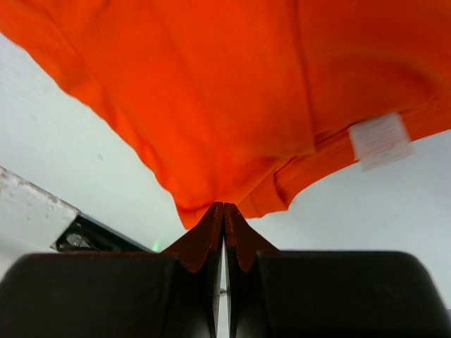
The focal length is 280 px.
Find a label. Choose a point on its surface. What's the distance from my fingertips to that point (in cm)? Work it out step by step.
Where the fingertips would meet: at (223, 206), depth ≈ 14.9 cm
Label: at (380, 141), depth ≈ 15.0 cm
Ahead = object depth − fingertip depth = 15.0 − 14.9 = 0.1 cm
Right of the fingertips ≈ 8.6 cm
Down from the fingertips ≈ -3.5 cm
Total distance = √(ahead² + right² + down²) = √(0.1² + 8.6² + (-3.5)²) = 9.3 cm
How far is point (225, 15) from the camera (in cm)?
12.4
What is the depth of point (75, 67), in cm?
15.9
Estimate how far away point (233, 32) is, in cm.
12.8
